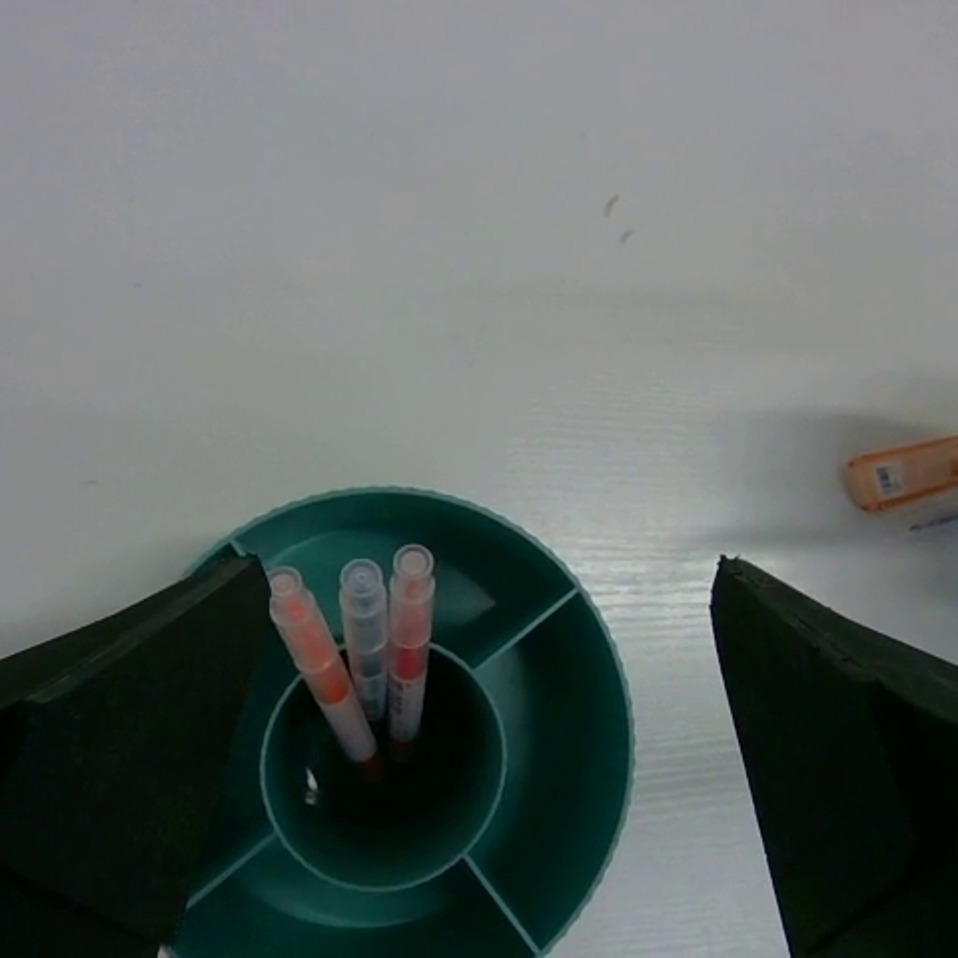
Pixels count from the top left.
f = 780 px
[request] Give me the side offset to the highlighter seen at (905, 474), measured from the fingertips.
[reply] Something like 19.0 cm to the right.
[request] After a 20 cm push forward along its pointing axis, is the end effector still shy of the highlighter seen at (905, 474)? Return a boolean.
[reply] False
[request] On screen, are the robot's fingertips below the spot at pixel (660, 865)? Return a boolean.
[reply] False.
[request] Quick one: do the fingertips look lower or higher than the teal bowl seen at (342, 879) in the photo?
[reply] In the photo, the fingertips appear higher than the teal bowl seen at (342, 879).
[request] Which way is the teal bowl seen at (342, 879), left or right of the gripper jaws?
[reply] From what I can see, left.
